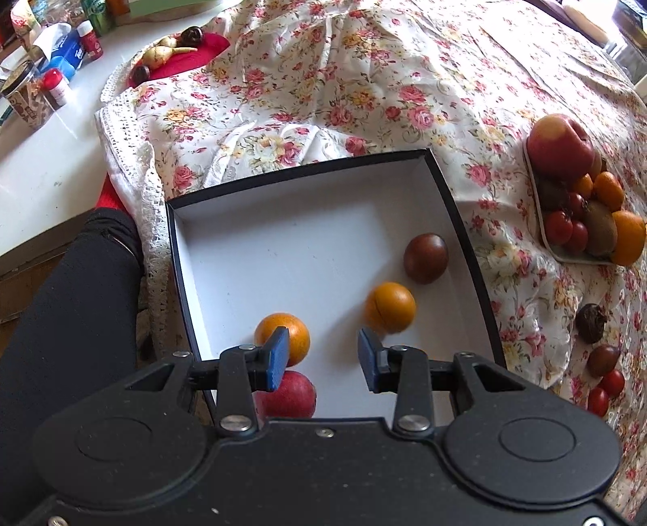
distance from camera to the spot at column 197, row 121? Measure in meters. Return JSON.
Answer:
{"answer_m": 0.297}
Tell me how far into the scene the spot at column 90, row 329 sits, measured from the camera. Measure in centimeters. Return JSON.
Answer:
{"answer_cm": 14.2}
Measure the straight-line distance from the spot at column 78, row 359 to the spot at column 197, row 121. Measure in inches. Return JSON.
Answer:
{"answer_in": 11.0}
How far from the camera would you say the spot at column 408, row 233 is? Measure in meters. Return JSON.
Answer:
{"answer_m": 0.245}
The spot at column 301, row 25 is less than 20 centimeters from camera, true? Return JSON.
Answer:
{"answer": false}
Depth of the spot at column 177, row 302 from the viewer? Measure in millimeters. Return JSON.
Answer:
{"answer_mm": 227}
